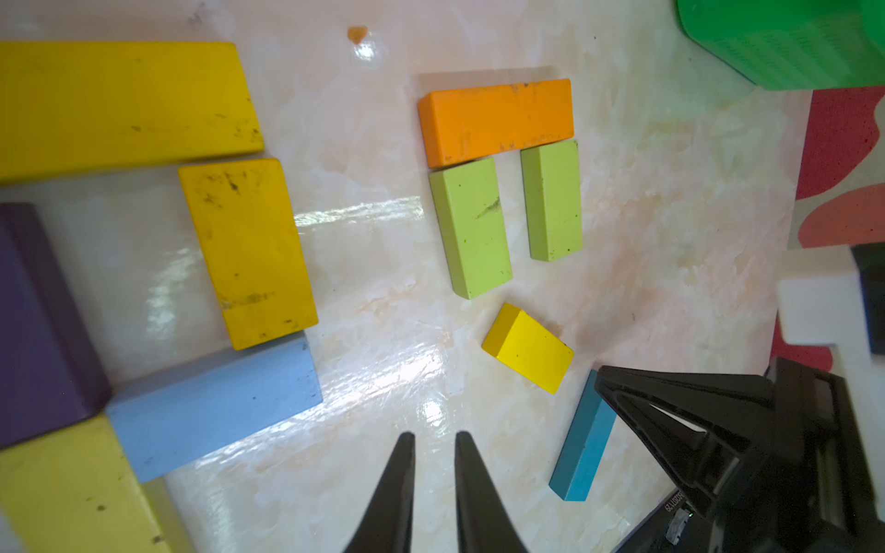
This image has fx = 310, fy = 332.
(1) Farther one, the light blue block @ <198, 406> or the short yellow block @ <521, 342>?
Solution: the short yellow block
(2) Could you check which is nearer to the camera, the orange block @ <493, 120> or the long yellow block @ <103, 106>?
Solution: the long yellow block
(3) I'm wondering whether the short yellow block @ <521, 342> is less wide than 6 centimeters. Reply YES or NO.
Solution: YES
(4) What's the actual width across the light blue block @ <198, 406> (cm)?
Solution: 3.1 centimeters
